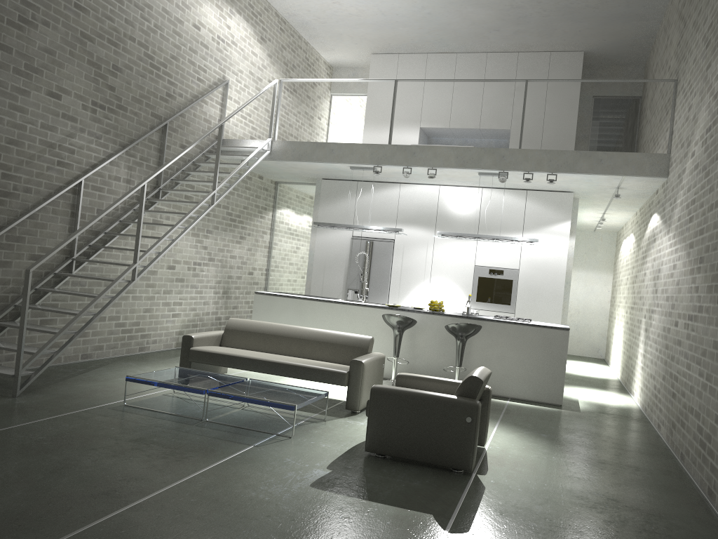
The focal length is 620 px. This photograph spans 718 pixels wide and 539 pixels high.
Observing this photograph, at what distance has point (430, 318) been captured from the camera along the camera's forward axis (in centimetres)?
831

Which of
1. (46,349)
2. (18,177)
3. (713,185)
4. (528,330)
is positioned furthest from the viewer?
(528,330)

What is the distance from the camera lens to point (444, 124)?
490 inches

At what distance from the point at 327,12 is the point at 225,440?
8716mm

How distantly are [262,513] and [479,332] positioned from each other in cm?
514

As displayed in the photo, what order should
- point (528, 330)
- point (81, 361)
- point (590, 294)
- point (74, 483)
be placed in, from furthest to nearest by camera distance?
1. point (590, 294)
2. point (528, 330)
3. point (81, 361)
4. point (74, 483)

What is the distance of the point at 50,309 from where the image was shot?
20.6ft

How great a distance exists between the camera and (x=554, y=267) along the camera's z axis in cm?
967

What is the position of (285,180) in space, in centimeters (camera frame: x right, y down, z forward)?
(-138, -167, 1168)

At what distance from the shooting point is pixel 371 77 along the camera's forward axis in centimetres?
1297

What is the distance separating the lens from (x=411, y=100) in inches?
499

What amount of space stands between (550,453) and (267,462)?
253cm

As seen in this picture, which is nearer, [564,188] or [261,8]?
[564,188]

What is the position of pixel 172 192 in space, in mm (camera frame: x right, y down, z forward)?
(-2590, -1064, 8619)

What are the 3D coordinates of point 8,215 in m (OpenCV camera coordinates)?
(-3.53, -0.55, 6.26)

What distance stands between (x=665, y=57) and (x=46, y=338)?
926cm

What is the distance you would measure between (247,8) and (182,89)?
239cm

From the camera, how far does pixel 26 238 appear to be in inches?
256

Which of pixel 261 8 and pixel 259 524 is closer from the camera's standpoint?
pixel 259 524

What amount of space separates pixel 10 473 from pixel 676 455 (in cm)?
541

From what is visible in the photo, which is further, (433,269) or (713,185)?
(433,269)

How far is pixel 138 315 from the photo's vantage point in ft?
27.4

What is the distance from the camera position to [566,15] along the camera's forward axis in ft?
33.7
